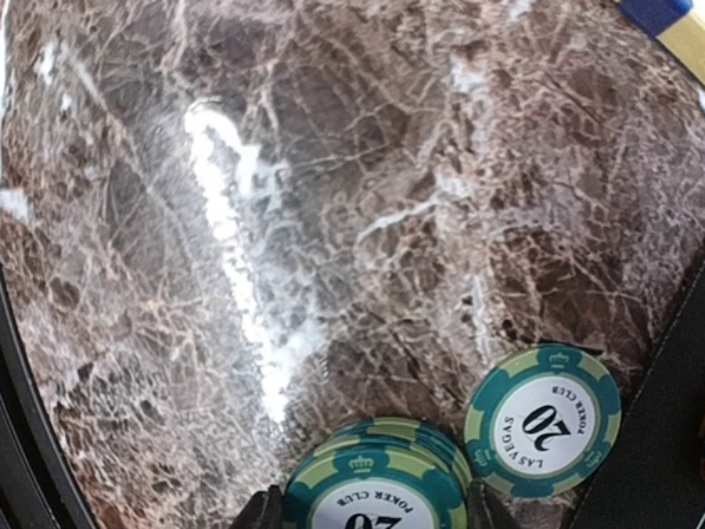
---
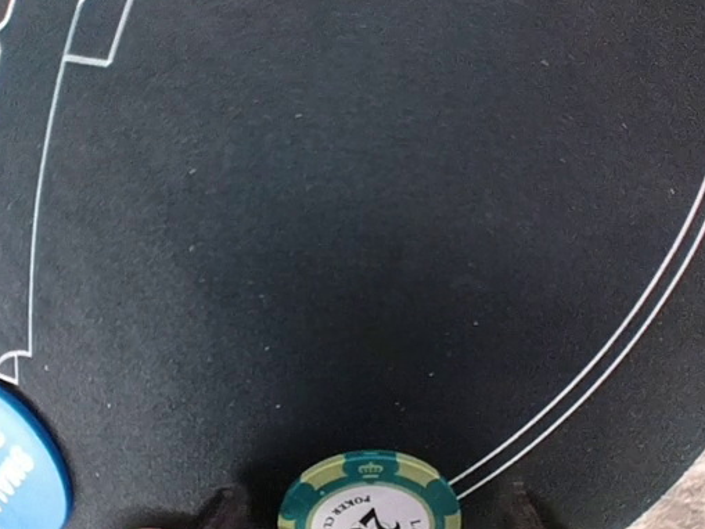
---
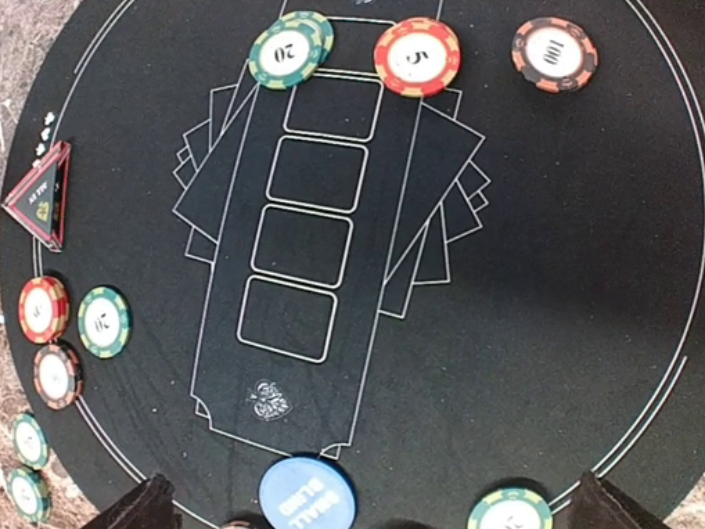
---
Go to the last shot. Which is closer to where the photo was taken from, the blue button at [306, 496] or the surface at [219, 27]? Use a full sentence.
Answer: Out of the blue button at [306, 496] and the surface at [219, 27], closest to the camera is the blue button at [306, 496].
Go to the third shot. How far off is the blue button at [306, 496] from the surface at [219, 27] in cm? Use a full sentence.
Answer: The distance of the surface at [219, 27] from the blue button at [306, 496] is about 25.8cm.
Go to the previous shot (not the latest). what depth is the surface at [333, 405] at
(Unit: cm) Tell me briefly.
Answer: The depth of the surface at [333, 405] is 9.3cm.
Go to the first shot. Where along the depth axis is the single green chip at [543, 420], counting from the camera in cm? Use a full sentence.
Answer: Seen from the camera, the single green chip at [543, 420] lies at a depth of 10.1cm.
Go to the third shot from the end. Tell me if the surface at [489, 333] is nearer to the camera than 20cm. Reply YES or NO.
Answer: YES.
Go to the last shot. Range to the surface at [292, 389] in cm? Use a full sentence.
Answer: The distance between the lens and the surface at [292, 389] is 22.0cm.
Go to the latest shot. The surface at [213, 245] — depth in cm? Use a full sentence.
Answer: Seen from the camera, the surface at [213, 245] lies at a depth of 23.4cm.
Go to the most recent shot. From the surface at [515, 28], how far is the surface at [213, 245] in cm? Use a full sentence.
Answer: A straight line from the surface at [515, 28] to the surface at [213, 245] would be 18.9cm long.
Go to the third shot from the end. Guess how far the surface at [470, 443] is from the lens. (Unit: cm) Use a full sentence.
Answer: In camera coordinates, the surface at [470, 443] has a depth of 10.2cm.
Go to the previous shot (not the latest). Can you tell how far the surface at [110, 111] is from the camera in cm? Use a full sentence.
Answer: Relative to the camera, the surface at [110, 111] sits at a depth of 8.3cm.
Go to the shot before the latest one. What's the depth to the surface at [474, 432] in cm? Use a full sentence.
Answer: The picture puts the surface at [474, 432] at a depth of 9.5cm.
